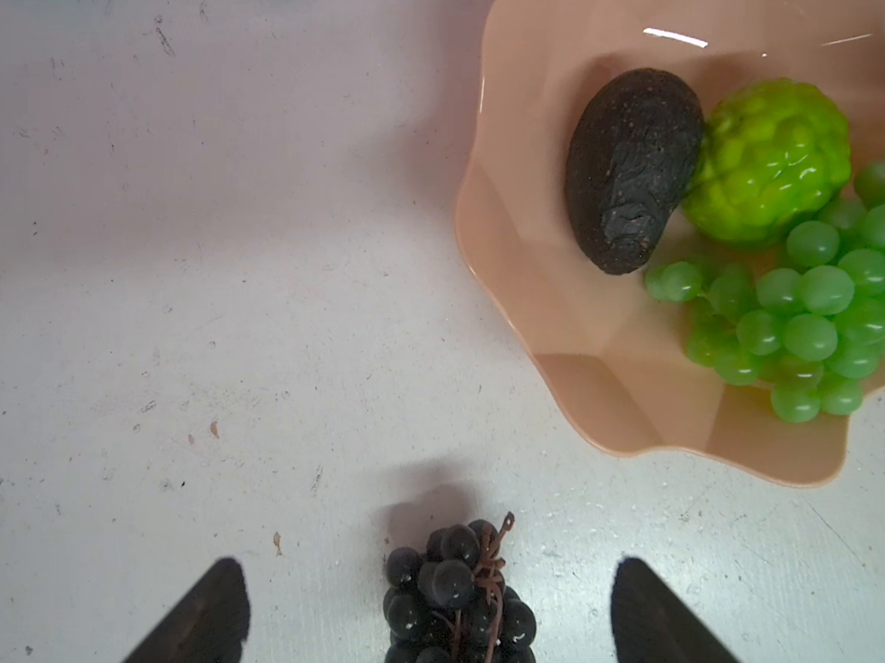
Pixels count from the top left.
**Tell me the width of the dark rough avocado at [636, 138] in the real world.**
5.8 centimeters.

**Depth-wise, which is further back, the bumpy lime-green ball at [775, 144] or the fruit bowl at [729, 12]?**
The fruit bowl.

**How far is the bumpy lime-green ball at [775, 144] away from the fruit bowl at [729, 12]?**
8.9 centimeters.

